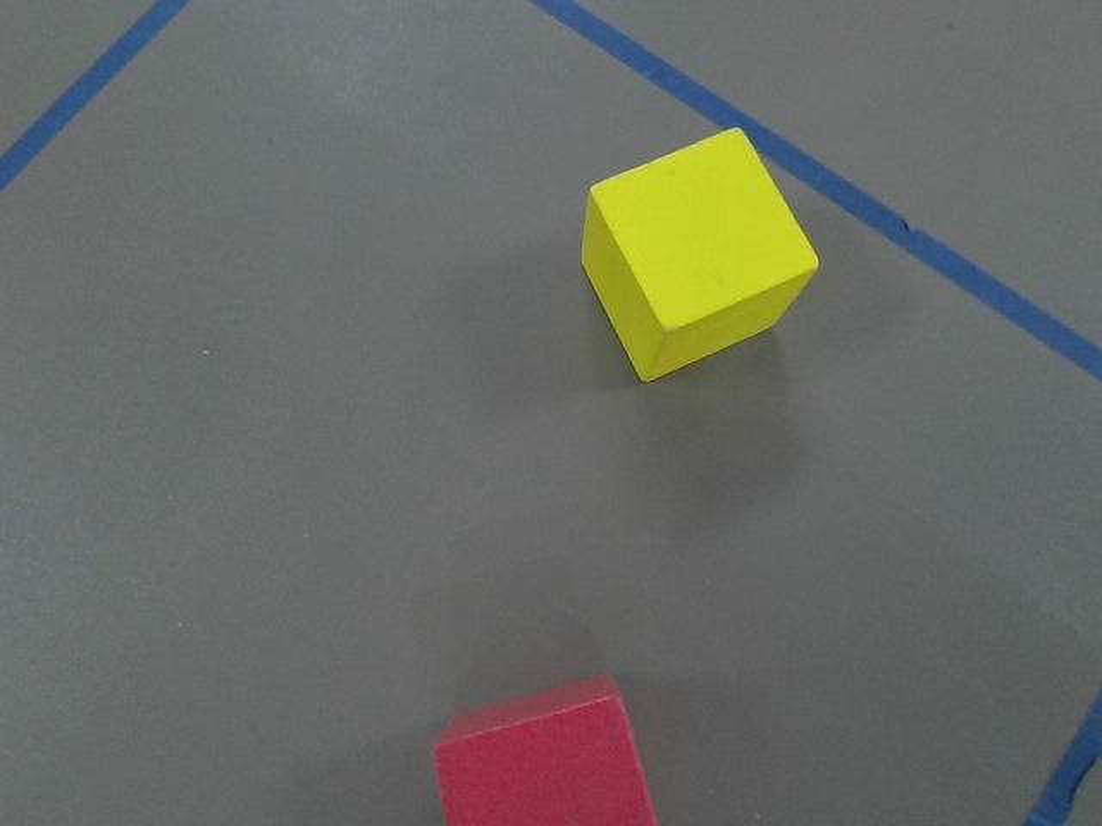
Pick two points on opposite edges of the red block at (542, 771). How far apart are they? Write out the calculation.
Physical size ≈ 5.1 cm
Opposite edges: (439, 798), (638, 748)
Apparent size = √((638 − 439)² + (798 − 748)²) = 205 px
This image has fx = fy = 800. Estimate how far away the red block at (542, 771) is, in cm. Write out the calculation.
Depth = focal length × physical size ÷ apparent size = 800 × 5.1 ÷ 205 = 19.9 cm
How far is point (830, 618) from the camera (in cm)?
25.2
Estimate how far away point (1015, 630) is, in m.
0.25
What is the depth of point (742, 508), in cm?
26.0
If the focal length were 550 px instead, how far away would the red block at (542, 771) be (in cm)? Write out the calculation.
Depth = focal length × physical size ÷ apparent size = 550 × 5.1 ÷ 205 = 13.7 cm
